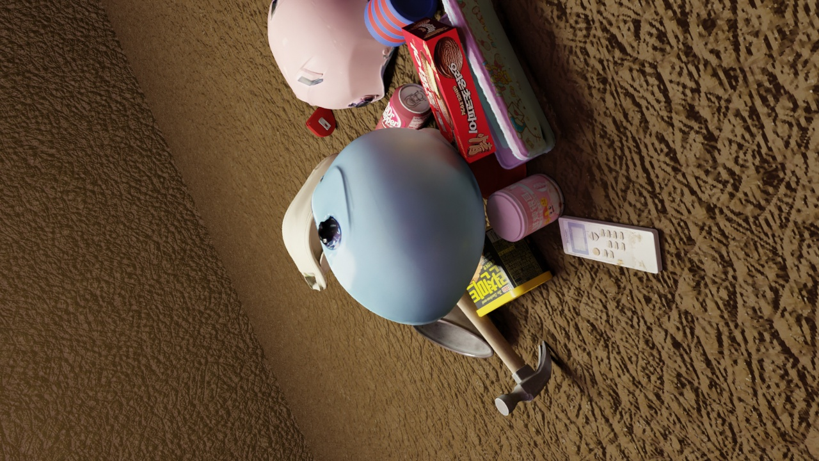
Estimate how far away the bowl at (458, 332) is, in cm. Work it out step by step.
Edge pixels: (453, 307), (493, 355)
Physical size: about 10.3 cm
Size in the image = sqrt((493 - 453)^2 + (355 - 307)^2) = 62 px
Focal length: about 590 px
Distance from the camera = focal length * physical size / size in the image = 590 * 10.3 / 62 = 98.0 cm
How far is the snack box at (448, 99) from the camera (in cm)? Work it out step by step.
Edge pixels: (425, 19), (476, 161)
Physical size: about 18.6 cm
Size in the image = sqrt((476 - 425)^2 + (161 - 19)^2) = 151 px
Distance from the camera = focal length * physical size / size in the image = 590 * 18.6 / 151 = 72.7 cm
